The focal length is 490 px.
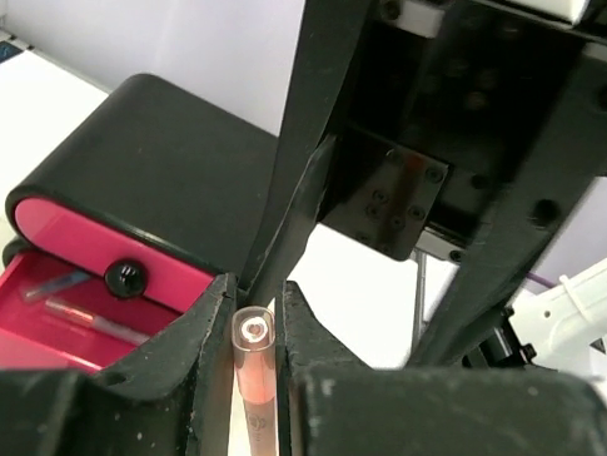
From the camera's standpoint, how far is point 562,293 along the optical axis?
49.0cm

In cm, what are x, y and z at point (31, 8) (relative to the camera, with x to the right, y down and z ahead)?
(-40.8, -33.0, 71.4)

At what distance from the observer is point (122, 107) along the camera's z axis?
0.406 metres

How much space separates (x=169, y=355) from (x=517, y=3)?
0.131 meters

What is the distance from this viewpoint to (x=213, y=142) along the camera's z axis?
426 millimetres

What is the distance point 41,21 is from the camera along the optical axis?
2.376ft

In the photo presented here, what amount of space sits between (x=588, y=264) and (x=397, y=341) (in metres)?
0.386

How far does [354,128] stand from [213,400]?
4.63 inches

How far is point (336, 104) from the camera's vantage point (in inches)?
5.99

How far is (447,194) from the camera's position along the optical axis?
18.1 centimetres

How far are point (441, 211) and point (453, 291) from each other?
2.05 inches

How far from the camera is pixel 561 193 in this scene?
136 mm

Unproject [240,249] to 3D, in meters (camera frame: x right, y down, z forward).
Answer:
(-0.046, 0.016, 0.358)

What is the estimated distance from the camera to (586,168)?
13.3 cm

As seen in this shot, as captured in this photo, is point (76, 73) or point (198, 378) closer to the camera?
point (198, 378)

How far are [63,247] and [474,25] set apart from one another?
0.308 metres

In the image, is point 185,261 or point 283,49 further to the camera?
point 283,49

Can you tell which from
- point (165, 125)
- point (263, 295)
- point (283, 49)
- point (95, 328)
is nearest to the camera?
point (263, 295)

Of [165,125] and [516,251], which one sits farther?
[165,125]

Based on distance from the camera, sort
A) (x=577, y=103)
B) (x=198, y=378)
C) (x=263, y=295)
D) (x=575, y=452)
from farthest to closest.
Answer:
1. (x=263, y=295)
2. (x=577, y=103)
3. (x=198, y=378)
4. (x=575, y=452)

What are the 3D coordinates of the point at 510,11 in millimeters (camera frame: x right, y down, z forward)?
(57, -60, 139)

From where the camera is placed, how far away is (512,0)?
14.0 cm
